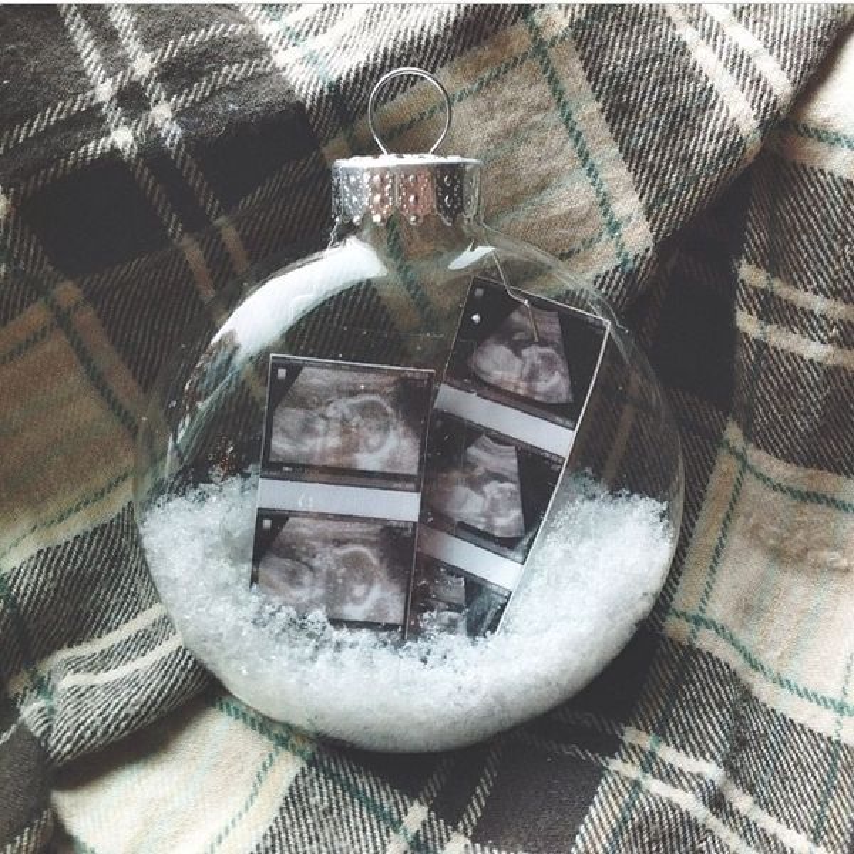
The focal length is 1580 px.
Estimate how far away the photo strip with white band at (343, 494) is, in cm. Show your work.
Edges: (354, 362), (328, 619)
Physical span ≈ 4.0 cm
Span in the image = √((354 − 328)² + (619 − 362)²) = 258 px
Depth = focal length × physical span / span in the image = 1580 × 4.0 / 258 = 24.5 cm
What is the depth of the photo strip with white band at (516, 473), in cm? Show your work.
Edges: (530, 295), (420, 626)
Physical span ≈ 5.5 cm
Span in the image = √((530 − 420)² + (626 − 295)²) = 349 px
Depth = focal length × physical span / span in the image = 1580 × 5.5 / 349 = 24.9 cm
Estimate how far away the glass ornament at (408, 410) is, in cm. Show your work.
Edges: (571, 268), (250, 705)
Physical span ≈ 8.5 cm
Span in the image = √((571 − 250)² + (705 − 268)²) = 542 px
Depth = focal length × physical span / span in the image = 1580 × 8.5 / 542 = 24.8 cm
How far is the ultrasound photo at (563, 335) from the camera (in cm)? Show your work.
Edges: (457, 328), (594, 375)
Physical span ≈ 2.3 cm
Span in the image = √((594 − 457)² + (375 − 328)²) = 145 px
Depth = focal length × physical span / span in the image = 1580 × 2.3 / 145 = 25.1 cm
